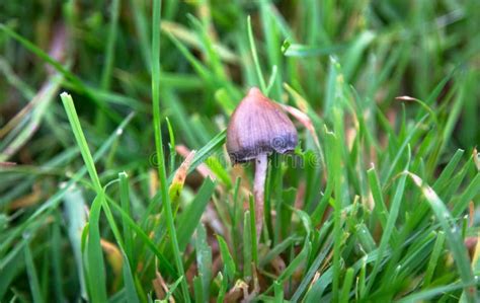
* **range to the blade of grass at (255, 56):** 22.7 centimetres
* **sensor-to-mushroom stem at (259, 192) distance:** 21.1 centimetres
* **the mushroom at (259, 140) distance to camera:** 20.0 centimetres
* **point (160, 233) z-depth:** 20.8 centimetres
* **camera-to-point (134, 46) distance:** 28.3 centimetres
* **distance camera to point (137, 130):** 26.7 centimetres
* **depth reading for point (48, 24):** 27.7 centimetres
